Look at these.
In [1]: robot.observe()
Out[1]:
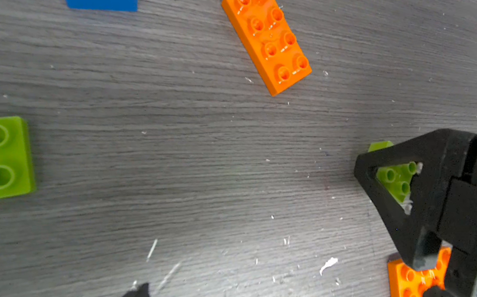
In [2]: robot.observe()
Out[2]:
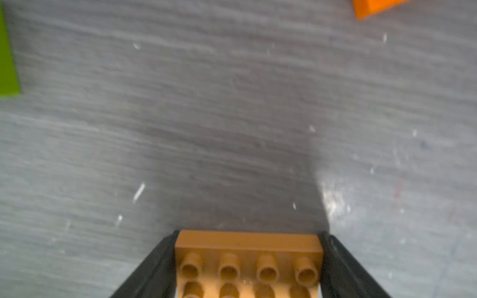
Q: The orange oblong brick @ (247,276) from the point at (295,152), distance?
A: approx. 51 millimeters
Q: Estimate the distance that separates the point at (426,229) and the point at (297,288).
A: approx. 64 millimeters
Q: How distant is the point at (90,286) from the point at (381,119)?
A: approx. 152 millimeters
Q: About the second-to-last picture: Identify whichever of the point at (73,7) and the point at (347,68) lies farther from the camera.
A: the point at (347,68)
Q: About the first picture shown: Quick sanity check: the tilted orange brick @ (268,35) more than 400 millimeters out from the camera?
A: no
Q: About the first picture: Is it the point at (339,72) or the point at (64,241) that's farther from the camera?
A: the point at (339,72)
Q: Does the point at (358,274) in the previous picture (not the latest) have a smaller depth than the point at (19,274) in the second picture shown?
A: no
